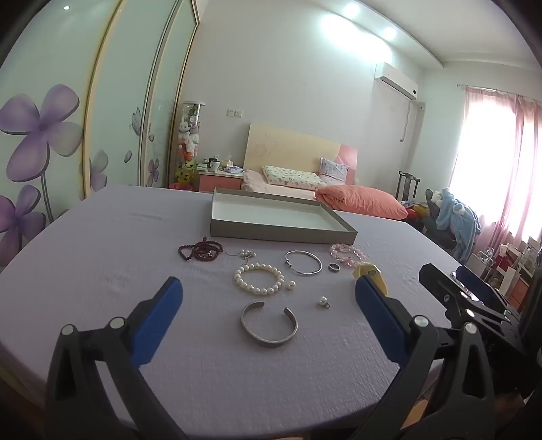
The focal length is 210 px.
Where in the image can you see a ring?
(334, 267)

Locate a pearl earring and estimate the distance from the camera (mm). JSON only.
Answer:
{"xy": [324, 301], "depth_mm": 268}

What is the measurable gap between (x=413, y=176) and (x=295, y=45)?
2398 millimetres

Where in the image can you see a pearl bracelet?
(259, 279)

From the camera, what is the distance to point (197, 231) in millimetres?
388

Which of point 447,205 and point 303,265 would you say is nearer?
point 303,265

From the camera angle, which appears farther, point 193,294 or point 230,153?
point 230,153

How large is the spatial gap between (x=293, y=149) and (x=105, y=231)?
7.672 ft

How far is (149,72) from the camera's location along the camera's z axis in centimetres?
102.8

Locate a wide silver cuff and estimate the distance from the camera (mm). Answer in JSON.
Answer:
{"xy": [269, 324], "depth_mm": 225}

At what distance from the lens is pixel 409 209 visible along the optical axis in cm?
223.1

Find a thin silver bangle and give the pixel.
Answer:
(303, 266)

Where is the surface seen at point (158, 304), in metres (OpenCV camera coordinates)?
(-0.050, 0.037, 0.078)

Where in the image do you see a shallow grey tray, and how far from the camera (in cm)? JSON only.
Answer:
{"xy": [281, 234], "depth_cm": 41.0}

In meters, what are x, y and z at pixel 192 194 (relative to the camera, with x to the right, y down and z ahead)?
(-0.225, -0.078, 0.568)

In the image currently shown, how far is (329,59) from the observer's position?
202.0 cm

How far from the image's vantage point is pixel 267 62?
193.5 cm

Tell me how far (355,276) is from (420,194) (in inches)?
123.90

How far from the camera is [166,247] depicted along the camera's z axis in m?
0.316

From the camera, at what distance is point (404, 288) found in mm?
332

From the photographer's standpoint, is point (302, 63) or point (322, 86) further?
point (322, 86)

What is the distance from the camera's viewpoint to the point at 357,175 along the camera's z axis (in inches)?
109.94

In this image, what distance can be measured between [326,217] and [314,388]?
0.484 m
